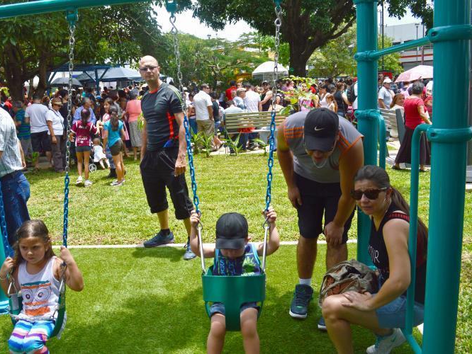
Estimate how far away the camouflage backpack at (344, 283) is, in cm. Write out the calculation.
Edges: (319, 291), (379, 277)
Real size ≈ 35.6 cm
Apparent size = √((379 - 319)² + (291 - 277)²) = 62 px
Focal length ≈ 520 px
Distance from the camera = focal length × real size / apparent size = 520 × 35.6 / 62 = 298.6 cm
